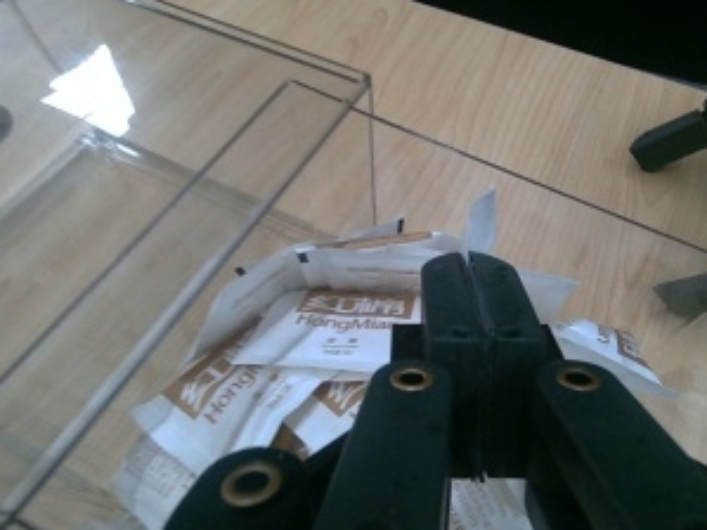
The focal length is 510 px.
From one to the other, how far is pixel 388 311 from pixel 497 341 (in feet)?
0.361

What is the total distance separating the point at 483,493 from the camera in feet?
0.403

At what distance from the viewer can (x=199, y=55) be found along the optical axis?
207 mm

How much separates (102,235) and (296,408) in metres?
0.168

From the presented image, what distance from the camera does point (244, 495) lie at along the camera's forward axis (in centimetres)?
5.7

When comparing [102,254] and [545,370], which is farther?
[102,254]

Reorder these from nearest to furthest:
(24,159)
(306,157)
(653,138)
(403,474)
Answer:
(403,474) → (306,157) → (653,138) → (24,159)

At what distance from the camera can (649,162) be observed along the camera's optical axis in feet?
0.901

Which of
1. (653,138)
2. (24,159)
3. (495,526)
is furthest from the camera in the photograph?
(24,159)

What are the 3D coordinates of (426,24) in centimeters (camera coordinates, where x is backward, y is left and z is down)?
(-36.4, -5.3, -17.3)

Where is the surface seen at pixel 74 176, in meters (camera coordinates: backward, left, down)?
(-0.298, 0.152, -0.049)

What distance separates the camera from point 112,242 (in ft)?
0.900

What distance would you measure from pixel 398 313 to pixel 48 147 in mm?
241

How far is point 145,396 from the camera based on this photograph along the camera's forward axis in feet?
0.602

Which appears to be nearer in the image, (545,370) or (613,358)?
(545,370)

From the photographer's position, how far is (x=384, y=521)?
0.050 metres

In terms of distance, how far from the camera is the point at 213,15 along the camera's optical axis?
375 millimetres

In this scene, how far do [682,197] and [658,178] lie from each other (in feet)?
0.056

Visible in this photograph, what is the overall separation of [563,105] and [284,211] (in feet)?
0.626

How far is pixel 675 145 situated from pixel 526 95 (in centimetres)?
9.8

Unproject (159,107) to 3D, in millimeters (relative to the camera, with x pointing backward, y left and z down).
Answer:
(-259, 93, -76)

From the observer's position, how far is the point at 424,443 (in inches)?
2.33

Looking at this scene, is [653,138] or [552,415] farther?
[653,138]
